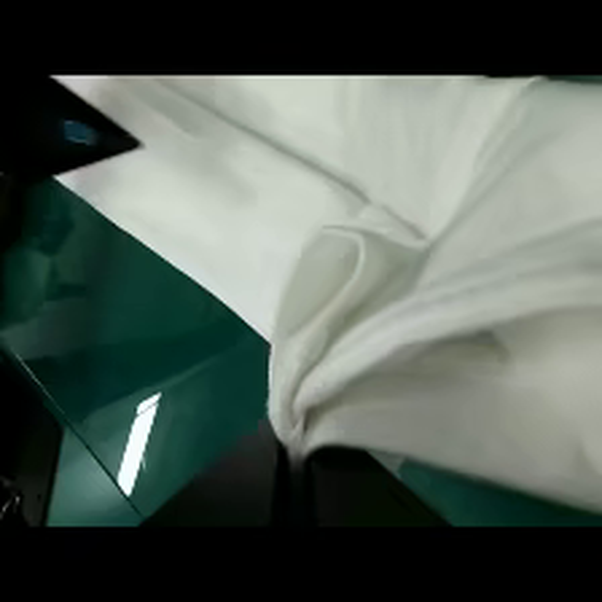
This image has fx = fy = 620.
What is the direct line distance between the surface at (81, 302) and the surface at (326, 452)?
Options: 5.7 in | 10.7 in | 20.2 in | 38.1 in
20.2 in

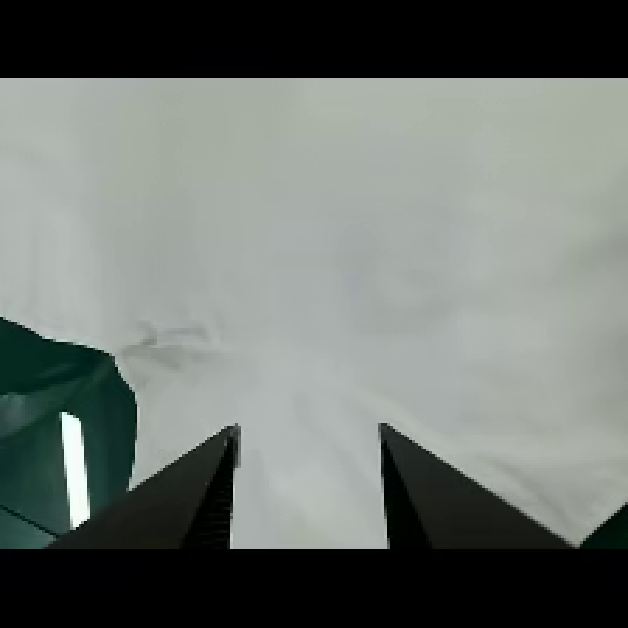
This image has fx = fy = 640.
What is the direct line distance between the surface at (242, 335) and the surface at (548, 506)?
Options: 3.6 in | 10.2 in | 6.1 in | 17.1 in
6.1 in

